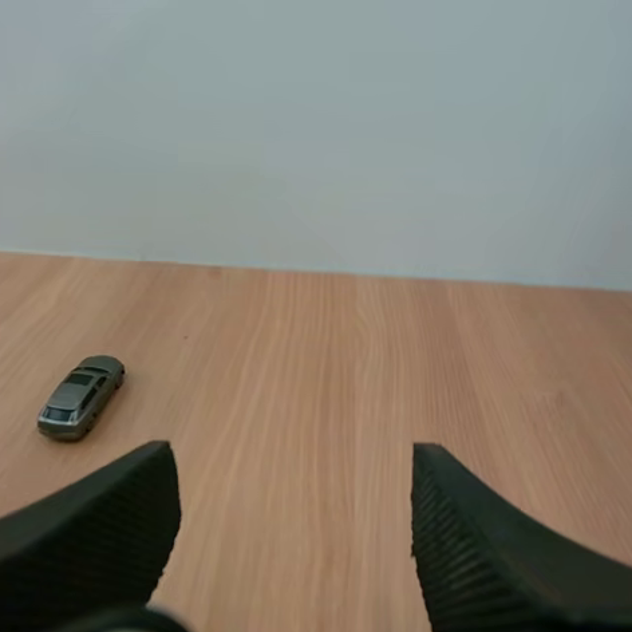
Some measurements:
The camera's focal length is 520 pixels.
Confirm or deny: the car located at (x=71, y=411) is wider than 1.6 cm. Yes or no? Yes.
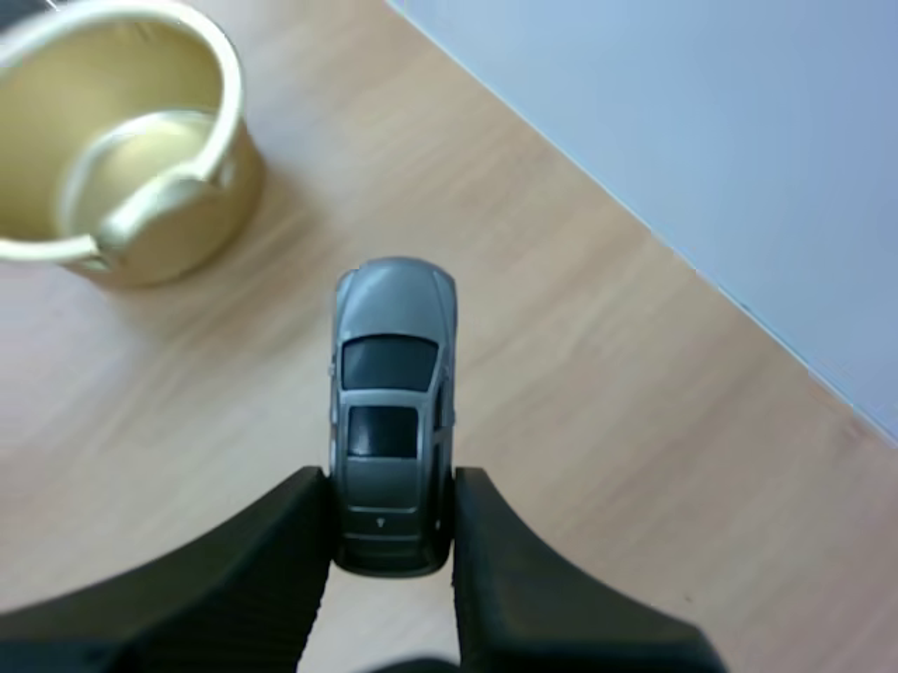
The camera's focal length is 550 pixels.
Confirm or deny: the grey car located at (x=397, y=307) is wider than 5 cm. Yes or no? No.
